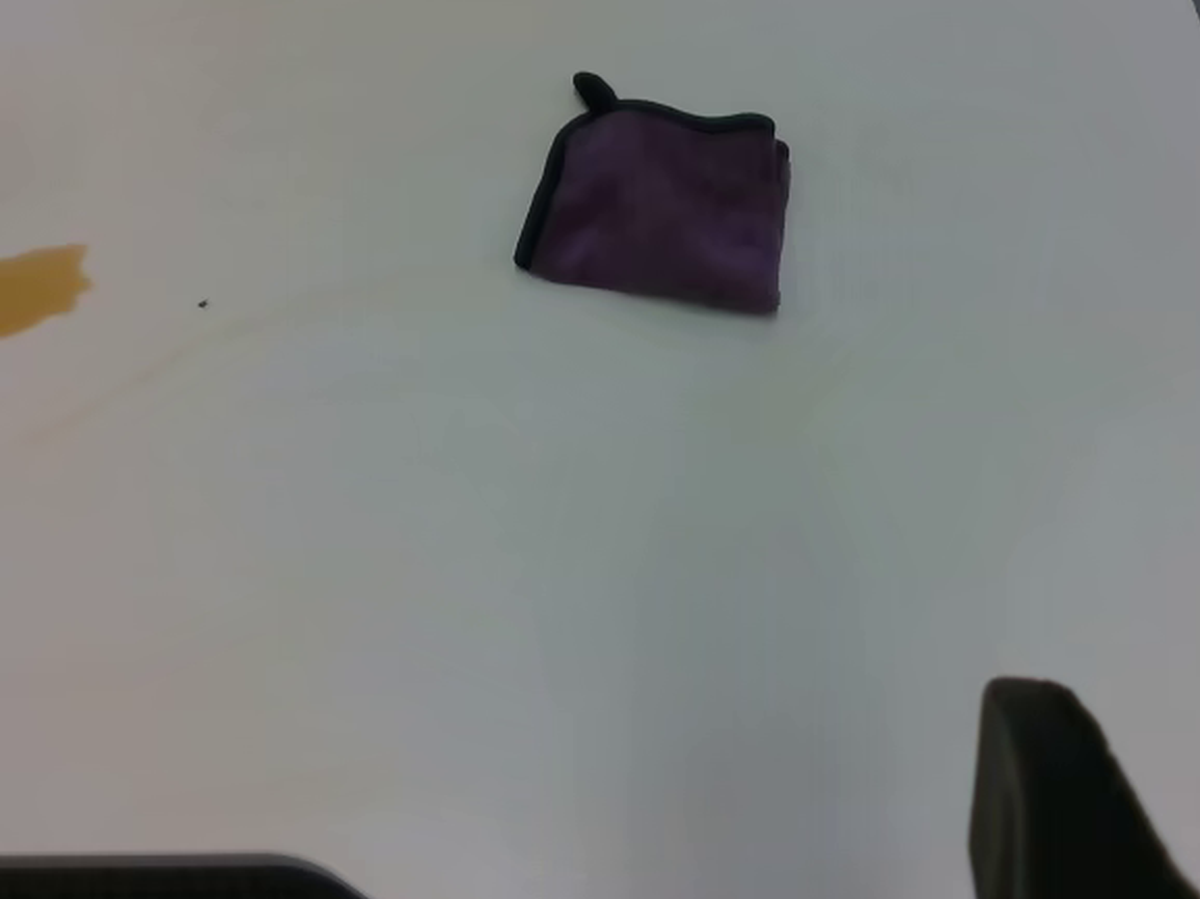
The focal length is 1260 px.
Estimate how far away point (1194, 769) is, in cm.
48.8
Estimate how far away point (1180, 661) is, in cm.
51.1
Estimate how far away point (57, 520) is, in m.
0.52
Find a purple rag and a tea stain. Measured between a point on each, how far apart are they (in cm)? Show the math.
Purple rag: at (657, 202), depth ≈ 59.5 cm
Tea stain: at (44, 281), depth ≈ 57.7 cm
Offset across the image ≈ 28.0 cm
Depth offset = 59.5 − 57.7 = 1.8 cm
Total distance = √(offset across the image² + depth offset²) = √(28.0² + 1.8²) = 28.1 cm
